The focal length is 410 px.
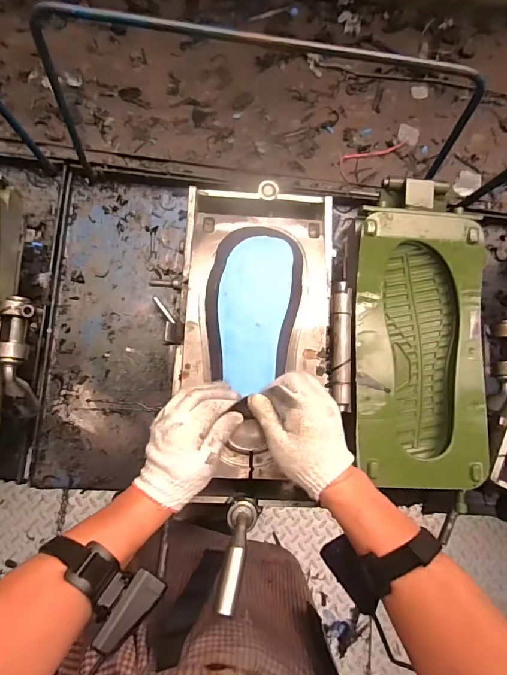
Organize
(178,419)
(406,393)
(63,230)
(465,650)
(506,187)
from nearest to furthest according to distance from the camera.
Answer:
(465,650)
(178,419)
(406,393)
(63,230)
(506,187)

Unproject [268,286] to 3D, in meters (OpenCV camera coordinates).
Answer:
(0.019, -0.062, 0.503)

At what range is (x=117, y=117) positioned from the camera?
85.0 cm

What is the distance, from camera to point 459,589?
0.34 metres

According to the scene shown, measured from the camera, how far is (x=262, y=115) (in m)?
0.86

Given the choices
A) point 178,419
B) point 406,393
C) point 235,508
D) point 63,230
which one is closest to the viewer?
point 178,419

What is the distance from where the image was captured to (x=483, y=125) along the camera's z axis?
0.91 m

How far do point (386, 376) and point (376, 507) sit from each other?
0.18m

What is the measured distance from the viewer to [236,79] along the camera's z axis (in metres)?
0.90

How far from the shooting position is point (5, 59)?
2.876 ft

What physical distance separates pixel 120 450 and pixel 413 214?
55.0cm

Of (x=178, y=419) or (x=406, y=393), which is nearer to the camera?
(x=178, y=419)

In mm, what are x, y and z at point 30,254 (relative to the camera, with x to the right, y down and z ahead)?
(-362, -135, 672)

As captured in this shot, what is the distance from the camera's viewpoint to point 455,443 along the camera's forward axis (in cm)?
52.0

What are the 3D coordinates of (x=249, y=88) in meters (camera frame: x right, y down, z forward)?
(-0.008, -0.534, 0.887)

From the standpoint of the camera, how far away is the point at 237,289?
1.630ft

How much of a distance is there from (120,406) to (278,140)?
61.0cm

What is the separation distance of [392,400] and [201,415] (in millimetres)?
249

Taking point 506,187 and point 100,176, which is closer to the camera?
point 100,176

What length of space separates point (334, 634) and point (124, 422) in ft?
3.83

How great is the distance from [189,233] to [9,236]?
0.23m

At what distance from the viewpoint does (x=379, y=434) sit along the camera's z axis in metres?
0.52
